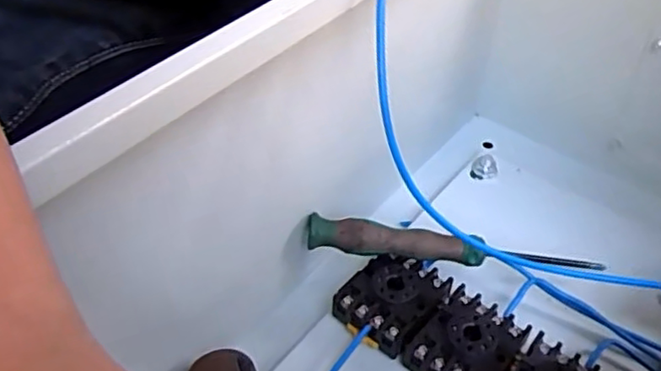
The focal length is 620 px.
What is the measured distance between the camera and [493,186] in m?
0.418

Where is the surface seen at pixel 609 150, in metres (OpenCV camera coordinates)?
(0.186, -0.023, 0.415)

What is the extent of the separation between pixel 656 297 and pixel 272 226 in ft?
0.708

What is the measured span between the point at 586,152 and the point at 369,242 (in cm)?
19.1

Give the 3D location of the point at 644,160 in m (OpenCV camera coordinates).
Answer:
(0.204, -0.016, 0.405)

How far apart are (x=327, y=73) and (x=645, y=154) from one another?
0.796ft

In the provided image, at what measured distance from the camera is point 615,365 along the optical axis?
0.314m

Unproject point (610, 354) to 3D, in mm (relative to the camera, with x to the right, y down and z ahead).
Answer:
(141, 85, 315)

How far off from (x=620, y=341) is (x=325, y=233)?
15.9 centimetres

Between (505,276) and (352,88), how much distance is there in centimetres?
14.4

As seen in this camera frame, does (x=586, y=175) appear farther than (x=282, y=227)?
Yes

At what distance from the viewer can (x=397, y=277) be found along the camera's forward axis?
324 millimetres

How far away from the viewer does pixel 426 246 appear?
1.071ft

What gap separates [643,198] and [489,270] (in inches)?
5.47

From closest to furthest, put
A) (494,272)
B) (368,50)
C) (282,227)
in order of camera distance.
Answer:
(368,50) < (282,227) < (494,272)

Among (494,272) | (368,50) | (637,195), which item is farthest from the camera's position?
(637,195)

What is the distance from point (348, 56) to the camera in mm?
280

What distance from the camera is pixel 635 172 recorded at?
0.413 meters

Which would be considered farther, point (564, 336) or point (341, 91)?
point (564, 336)

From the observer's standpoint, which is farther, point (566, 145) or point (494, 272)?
point (566, 145)

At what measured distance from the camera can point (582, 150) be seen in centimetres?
42.4

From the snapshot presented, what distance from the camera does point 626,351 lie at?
0.313 m

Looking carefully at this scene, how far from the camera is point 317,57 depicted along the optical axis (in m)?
0.266
